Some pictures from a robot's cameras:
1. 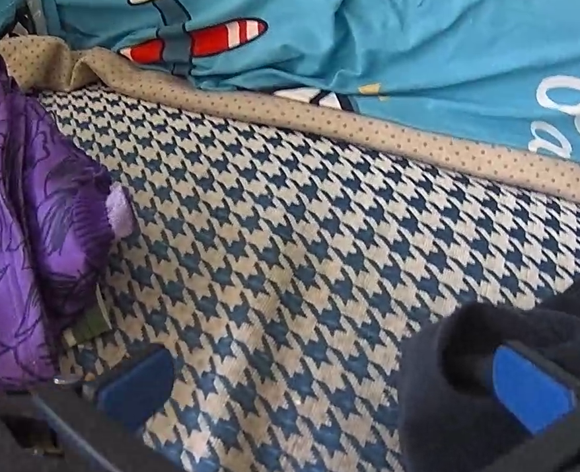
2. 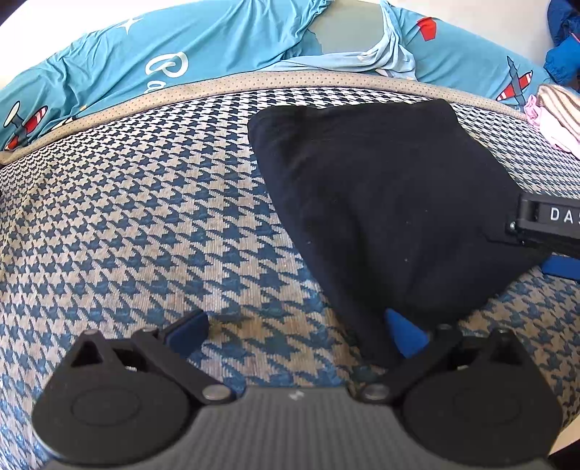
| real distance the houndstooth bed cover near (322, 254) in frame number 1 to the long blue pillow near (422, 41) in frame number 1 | 19 centimeters. |
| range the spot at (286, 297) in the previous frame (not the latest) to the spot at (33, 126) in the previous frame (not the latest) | 21 centimeters. |
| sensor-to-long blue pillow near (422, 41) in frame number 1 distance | 36 centimeters. |
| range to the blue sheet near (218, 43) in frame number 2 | 33 centimeters. |
